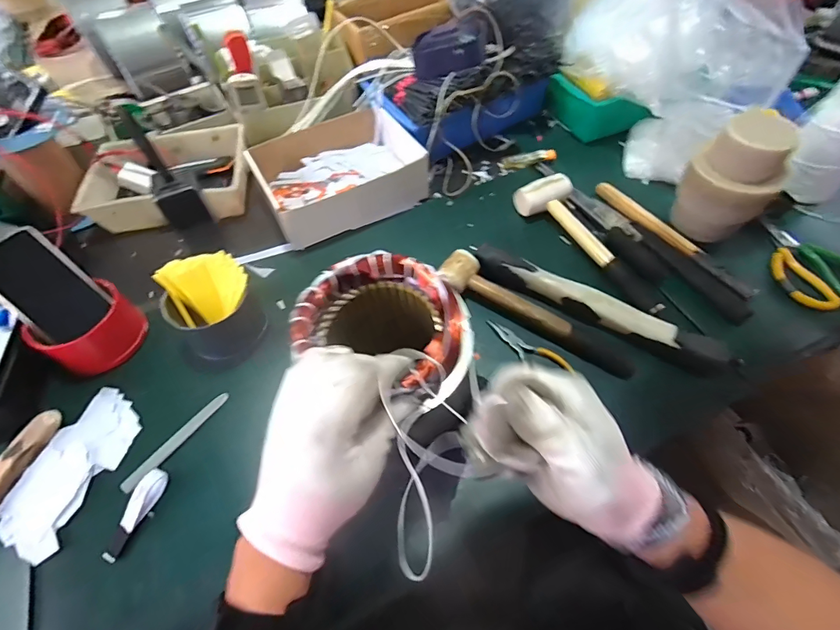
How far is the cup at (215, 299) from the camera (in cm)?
49.6
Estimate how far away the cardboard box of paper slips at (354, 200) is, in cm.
65.5
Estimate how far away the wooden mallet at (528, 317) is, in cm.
51.1
